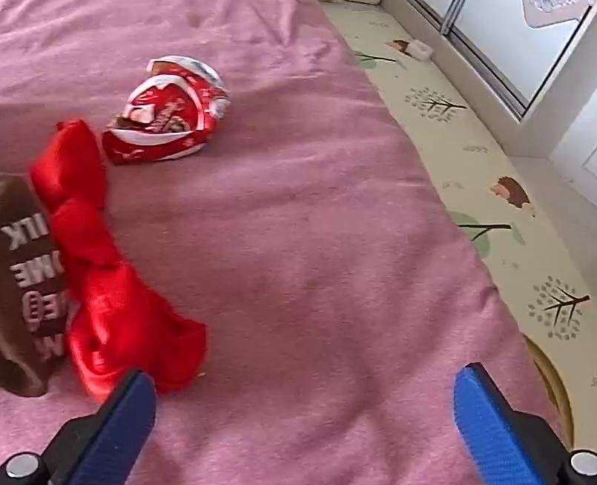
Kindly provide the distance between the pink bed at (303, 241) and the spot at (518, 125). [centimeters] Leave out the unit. 130.0
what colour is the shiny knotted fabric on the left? bright red
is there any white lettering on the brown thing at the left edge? yes, there is
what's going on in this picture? a gripper is over a pink cloth surface with a crumpled can, a knotted piece of fabric and a dark item with lettering on it, next to a patterned mat.
